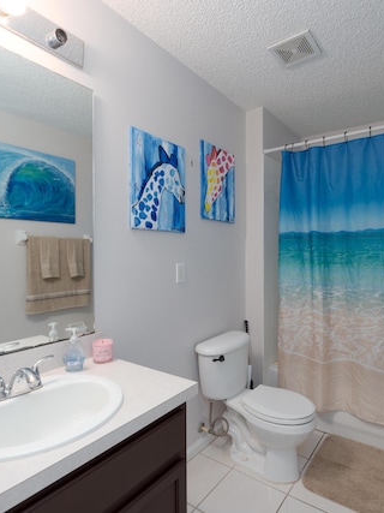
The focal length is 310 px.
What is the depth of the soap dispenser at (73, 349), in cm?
119.2
